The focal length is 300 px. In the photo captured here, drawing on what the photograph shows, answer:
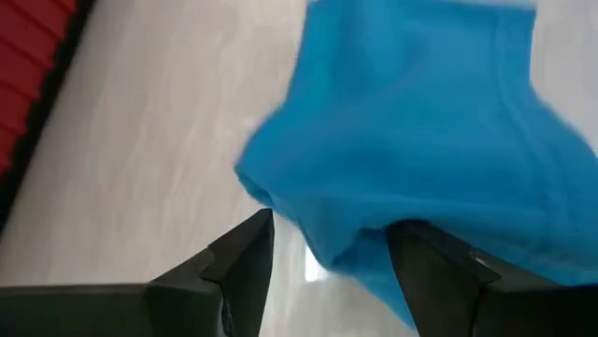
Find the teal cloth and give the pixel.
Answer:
(374, 187)

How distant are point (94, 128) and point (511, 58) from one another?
1.115 ft

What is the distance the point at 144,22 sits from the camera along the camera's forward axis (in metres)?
0.316

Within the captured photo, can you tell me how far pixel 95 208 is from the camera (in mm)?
246

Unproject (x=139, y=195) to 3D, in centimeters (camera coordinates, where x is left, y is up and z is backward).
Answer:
(12.9, -1.9, -24.0)

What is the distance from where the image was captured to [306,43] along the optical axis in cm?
23.1

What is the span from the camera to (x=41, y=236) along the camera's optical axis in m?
0.248

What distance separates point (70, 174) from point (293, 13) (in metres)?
0.245

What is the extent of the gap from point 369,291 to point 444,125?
109mm

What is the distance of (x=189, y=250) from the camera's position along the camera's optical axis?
0.214m

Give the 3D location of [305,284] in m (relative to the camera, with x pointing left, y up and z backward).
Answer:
(-0.002, -0.070, -0.189)

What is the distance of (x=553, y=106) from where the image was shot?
0.626ft

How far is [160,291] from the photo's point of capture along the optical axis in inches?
1.51

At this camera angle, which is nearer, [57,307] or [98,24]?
[57,307]

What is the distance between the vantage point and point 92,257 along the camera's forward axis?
0.230 metres

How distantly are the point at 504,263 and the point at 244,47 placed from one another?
26.2 cm

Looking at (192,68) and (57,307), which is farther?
(192,68)

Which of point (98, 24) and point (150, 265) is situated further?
point (98, 24)
